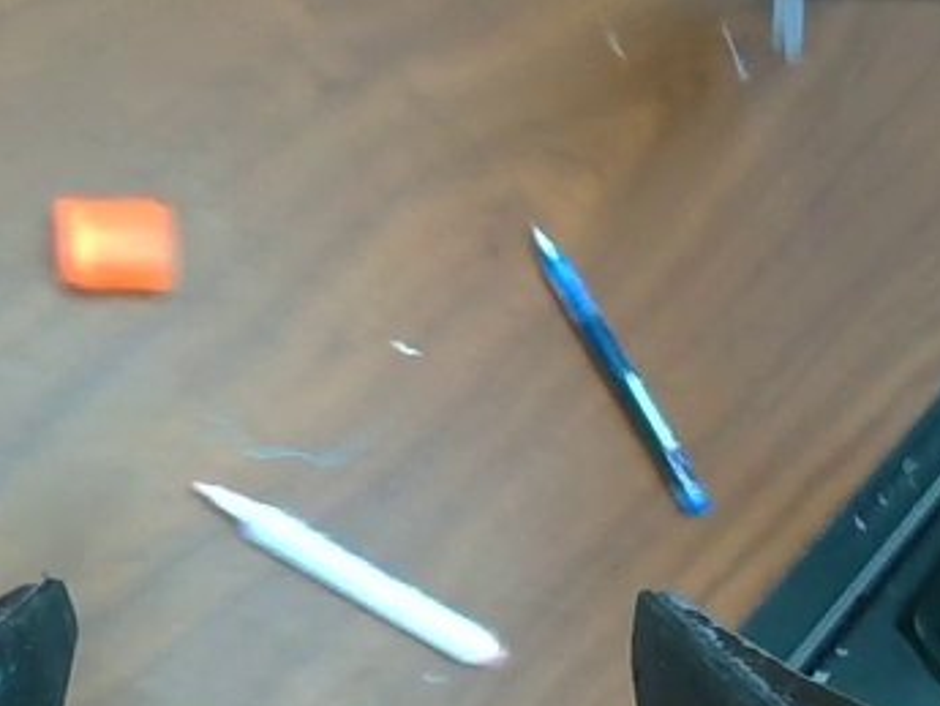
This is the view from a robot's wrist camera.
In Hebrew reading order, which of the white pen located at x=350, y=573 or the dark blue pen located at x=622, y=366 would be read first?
The dark blue pen

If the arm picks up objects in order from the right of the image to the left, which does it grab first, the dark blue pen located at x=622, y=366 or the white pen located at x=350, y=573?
The dark blue pen

